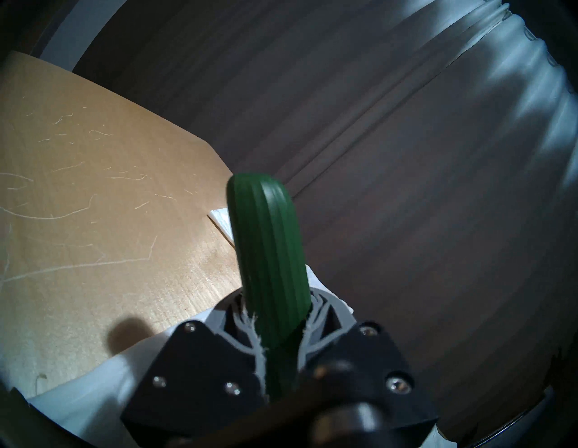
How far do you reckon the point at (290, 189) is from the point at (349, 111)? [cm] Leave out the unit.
46.3
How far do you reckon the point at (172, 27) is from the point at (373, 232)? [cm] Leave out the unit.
195.7
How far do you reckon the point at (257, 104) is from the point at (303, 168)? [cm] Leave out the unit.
43.9
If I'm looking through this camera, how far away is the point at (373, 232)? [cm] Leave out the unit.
100.3
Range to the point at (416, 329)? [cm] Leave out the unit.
94.8
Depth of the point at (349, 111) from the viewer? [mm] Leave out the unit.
1005
